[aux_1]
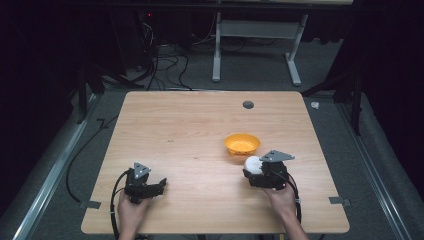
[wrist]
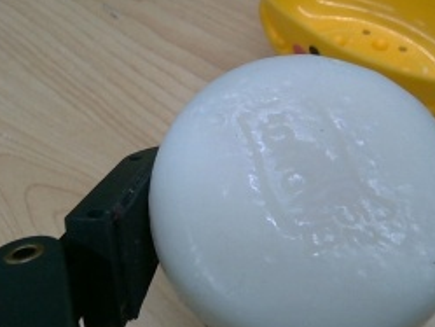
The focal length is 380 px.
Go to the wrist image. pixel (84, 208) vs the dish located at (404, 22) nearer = Pixel (84, 208).
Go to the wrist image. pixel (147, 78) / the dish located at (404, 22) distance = 14.1 cm.
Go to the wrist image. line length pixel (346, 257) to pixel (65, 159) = 16.9 cm.
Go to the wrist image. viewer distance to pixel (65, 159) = 19.6 cm.
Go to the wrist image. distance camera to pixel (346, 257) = 5.5 cm.
